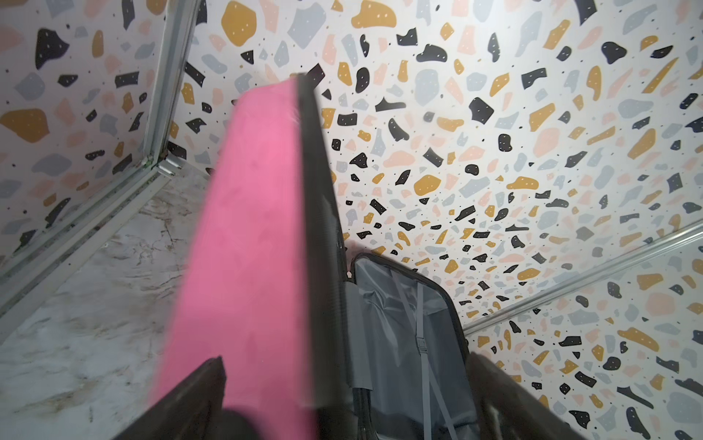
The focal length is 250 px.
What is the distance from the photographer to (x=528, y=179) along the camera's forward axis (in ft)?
1.935

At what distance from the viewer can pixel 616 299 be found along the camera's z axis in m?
0.703

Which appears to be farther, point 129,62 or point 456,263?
point 456,263

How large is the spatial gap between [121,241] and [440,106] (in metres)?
0.641

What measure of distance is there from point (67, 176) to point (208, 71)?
28.5 centimetres

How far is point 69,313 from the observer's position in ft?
1.137

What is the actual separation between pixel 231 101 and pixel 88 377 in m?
0.477

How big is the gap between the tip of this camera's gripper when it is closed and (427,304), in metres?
0.642

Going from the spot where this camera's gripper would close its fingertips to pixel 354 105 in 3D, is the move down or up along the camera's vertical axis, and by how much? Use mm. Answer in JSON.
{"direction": "up", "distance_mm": 285}

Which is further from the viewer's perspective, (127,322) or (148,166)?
(148,166)

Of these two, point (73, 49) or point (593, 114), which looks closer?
point (73, 49)

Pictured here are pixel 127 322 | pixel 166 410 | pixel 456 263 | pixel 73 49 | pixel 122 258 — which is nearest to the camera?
pixel 166 410

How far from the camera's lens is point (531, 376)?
78.9 cm

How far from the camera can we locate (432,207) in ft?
2.171

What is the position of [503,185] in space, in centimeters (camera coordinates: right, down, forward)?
(38.6, -9.7, 60.6)

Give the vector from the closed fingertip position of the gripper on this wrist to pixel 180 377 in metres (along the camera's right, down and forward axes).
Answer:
(-0.105, 0.038, 0.059)

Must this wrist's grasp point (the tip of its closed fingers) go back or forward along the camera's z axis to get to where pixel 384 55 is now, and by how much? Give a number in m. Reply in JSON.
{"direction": "forward", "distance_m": 0.351}

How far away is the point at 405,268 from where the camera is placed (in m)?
0.705

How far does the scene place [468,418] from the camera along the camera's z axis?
0.548 meters

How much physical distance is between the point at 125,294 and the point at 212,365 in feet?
1.453

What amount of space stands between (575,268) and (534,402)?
0.965 metres

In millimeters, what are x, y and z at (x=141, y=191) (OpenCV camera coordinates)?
(-421, -70, 504)

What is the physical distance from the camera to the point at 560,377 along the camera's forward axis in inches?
28.76

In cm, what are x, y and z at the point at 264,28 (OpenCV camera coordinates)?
(-14.3, -32.4, 42.6)

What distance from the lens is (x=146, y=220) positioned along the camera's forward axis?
47.6 cm

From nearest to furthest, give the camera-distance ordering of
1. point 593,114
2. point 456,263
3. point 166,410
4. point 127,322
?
point 166,410 → point 127,322 → point 593,114 → point 456,263

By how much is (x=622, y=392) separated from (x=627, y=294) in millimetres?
239
